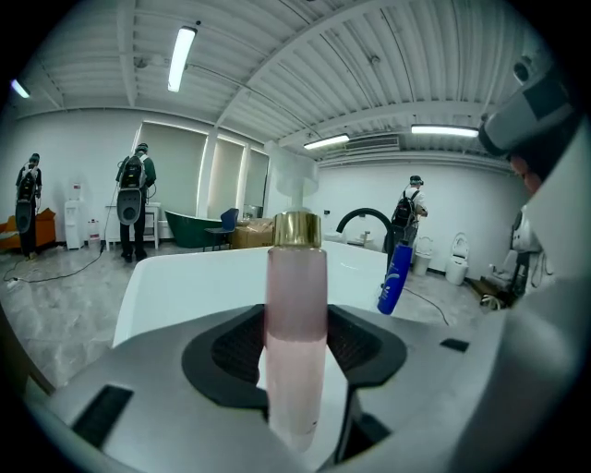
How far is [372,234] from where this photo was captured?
3.578 m

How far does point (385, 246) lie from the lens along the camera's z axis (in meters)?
2.643

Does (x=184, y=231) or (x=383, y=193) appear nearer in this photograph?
(x=184, y=231)

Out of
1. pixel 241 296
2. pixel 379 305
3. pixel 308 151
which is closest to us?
pixel 379 305

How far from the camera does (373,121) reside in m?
2.183

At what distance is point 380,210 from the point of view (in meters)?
3.390

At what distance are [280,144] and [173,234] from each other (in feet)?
11.766

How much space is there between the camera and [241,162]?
3.522m

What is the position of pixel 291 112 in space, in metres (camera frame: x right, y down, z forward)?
(-0.074, -2.621, 2.397)

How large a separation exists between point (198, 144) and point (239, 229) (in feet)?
8.099

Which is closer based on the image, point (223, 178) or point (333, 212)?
point (223, 178)

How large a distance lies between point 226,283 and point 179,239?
2.764 meters

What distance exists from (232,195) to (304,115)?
2670 mm

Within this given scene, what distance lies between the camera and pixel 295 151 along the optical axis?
4.197 metres

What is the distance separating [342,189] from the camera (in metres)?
4.149

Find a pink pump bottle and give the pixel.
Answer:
(296, 332)

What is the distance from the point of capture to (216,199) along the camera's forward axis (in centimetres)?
327.9

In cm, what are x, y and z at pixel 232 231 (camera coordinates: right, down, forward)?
(-111.4, -7.5, 236.7)
